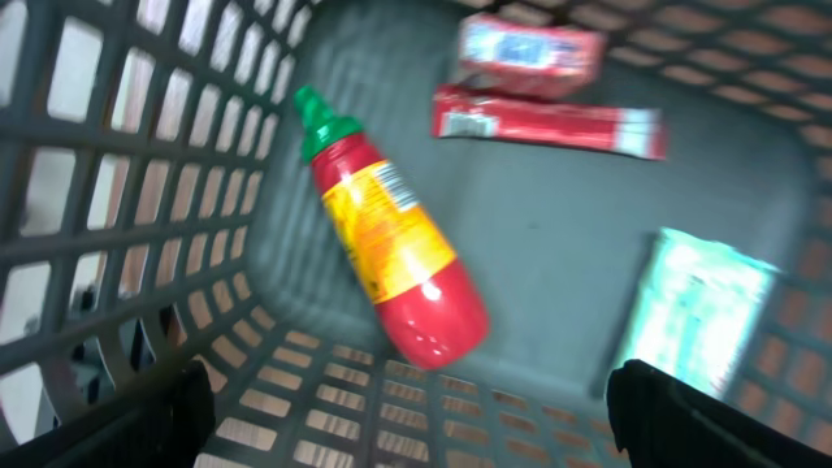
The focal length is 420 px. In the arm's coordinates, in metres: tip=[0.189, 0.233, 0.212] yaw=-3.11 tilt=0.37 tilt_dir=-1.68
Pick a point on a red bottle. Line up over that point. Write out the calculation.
Red bottle: pixel (420, 290)
Spot straight below the gripper: (401, 274)
Error right in the image: about 0.011 m
Error up in the image: about -0.008 m
Image right, in the arm's axes = (cos(yaw), sin(yaw)) = (cos(-3.11), sin(-3.11)) = (-1.000, -0.032)
Image up, in the arm's axes = (-sin(yaw), cos(yaw)) = (0.032, -1.000)
Move = error right * image right + error up * image up = 0.011 * (-1.000, -0.032) + (-0.008) * (0.032, -1.000) = (-0.011, 0.008) m
New position = tip + move = (0.189, 0.233) + (-0.011, 0.008) = (0.178, 0.241) m
Length of the move = sqrt((-0.011)^2 + 0.008^2) = 0.014 m
Lined up already (within 0.02 m)? 0.014 < 0.02, so yes
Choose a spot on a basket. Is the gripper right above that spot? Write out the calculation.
Basket: pixel (195, 168)
Spot straight below the gripper: (401, 274)
Error right in the image: about -0.095 m
Error up in the image: about 0.054 m
Image right, in the arm's axes = (cos(yaw), sin(yaw)) = (cos(-3.11), sin(-3.11)) = (-1.000, -0.032)
Image up, in the arm's axes = (-sin(yaw), cos(yaw)) = (0.032, -1.000)
Move = error right * image right + error up * image up = -0.095 * (-1.000, -0.032) + 0.054 * (0.032, -1.000) = (0.097, -0.051) m
New position = tip + move = (0.189, 0.233) + (0.097, -0.051) = (0.286, 0.182) m
Length of the move = sqrt(0.097^2 + (-0.051)^2) = 0.110 m
Lined up (within 0.02 m)? 0.110 >= 0.02, so no
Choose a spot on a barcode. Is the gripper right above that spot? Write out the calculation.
Barcode: pixel (388, 177)
Spot straight below the gripper: (401, 274)
Error right in the image: about -0.007 m
Error up in the image: about 0.052 m
Image right, in the arm's axes = (cos(yaw), sin(yaw)) = (cos(-3.11), sin(-3.11)) = (-1.000, -0.032)
Image up, in the arm's axes = (-sin(yaw), cos(yaw)) = (0.032, -1.000)
Move = error right * image right + error up * image up = -0.007 * (-1.000, -0.032) + 0.052 * (0.032, -1.000) = (0.009, -0.052) m
New position = tip + move = (0.189, 0.233) + (0.009, -0.052) = (0.198, 0.181) m
Length of the move = sqrt(0.009^2 + (-0.052)^2) = 0.053 m
Lined up (within 0.02 m)? 0.053 >= 0.02, so no
